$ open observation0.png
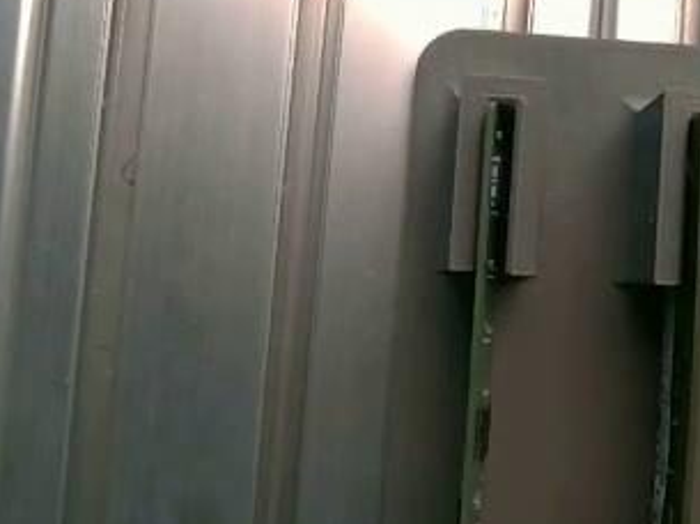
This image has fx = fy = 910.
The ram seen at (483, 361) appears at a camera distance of 159 millimeters.
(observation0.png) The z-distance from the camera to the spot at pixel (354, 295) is 189 millimeters.
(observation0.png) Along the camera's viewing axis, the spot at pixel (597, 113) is 180 millimeters out.
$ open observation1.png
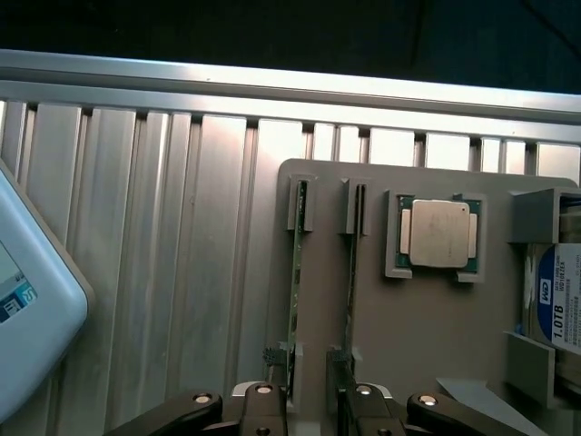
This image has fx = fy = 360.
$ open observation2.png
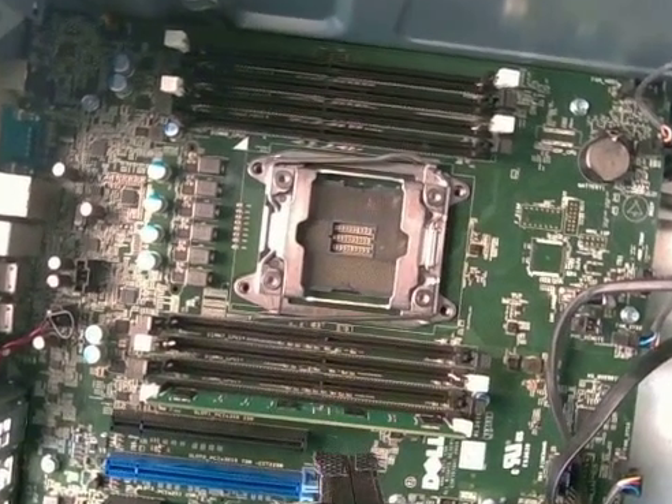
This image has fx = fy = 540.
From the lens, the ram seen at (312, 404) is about 247 millimeters away.
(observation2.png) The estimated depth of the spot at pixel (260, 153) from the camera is 254 millimeters.
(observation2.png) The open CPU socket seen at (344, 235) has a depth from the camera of 252 millimeters.
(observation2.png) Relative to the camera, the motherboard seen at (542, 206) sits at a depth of 257 millimeters.
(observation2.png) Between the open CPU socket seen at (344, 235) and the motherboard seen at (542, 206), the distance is 95 millimeters.
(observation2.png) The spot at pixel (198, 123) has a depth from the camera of 252 millimeters.
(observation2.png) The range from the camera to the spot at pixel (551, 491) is 244 millimeters.
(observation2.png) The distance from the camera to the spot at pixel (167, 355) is 245 millimeters.
